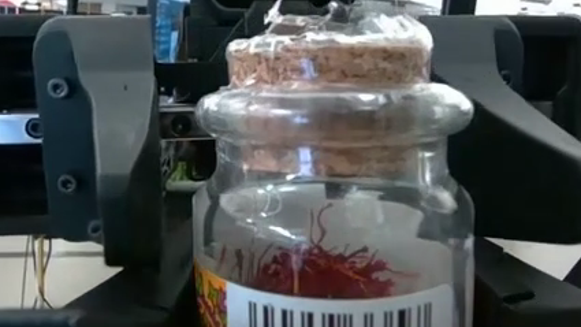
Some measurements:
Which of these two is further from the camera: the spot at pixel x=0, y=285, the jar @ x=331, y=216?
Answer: The spot at pixel x=0, y=285.
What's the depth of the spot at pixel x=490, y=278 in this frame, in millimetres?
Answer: Roughly 69 mm.
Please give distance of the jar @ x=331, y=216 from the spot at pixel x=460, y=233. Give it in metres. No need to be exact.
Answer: Roughly 0.02 m.
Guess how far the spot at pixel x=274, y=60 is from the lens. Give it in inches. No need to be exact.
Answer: Roughly 2 in.
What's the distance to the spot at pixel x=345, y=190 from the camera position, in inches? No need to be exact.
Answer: Roughly 2 in.
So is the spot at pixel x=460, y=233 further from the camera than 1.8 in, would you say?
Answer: Yes.
